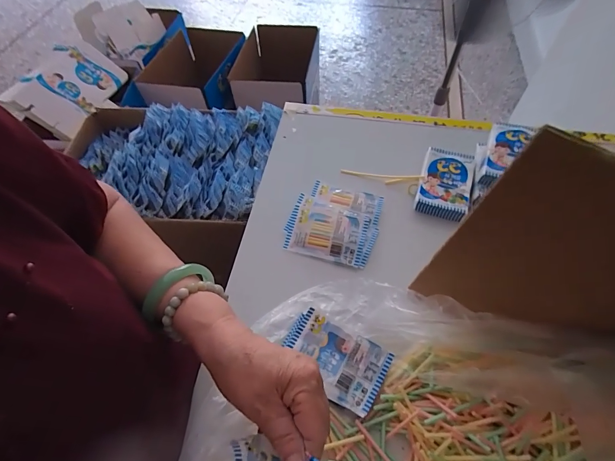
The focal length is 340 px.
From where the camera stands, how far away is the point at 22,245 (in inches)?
8.48

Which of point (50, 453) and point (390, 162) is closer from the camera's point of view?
point (50, 453)

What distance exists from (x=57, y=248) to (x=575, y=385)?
420 millimetres

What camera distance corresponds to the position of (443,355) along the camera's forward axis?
0.345 metres

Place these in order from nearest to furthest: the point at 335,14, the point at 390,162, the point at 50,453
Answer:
the point at 50,453 → the point at 390,162 → the point at 335,14

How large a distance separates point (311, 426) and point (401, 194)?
0.354 meters

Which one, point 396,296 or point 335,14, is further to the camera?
point 335,14

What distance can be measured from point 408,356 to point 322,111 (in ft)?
1.404

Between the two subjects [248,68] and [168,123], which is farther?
[248,68]

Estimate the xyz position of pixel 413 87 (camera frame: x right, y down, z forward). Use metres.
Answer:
(0.521, -0.702, 1.664)

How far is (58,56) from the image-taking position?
202.5 cm

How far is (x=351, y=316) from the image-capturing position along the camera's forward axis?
1.317 ft

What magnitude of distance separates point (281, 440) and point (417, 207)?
1.125 ft

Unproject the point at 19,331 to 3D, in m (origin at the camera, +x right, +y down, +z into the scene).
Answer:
(-0.162, 0.057, 0.191)

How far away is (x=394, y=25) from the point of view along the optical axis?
2.027 meters

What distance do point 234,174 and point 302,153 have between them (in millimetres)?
138

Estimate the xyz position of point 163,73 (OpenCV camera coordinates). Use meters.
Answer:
(-0.501, -0.546, 1.177)

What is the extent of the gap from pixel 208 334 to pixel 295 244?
20.8cm

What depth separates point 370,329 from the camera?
1.230ft

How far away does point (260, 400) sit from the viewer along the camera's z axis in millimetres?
250

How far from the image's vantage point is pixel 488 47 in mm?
1733

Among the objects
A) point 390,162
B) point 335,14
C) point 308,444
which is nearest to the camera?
point 308,444

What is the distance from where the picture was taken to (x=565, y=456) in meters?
0.274
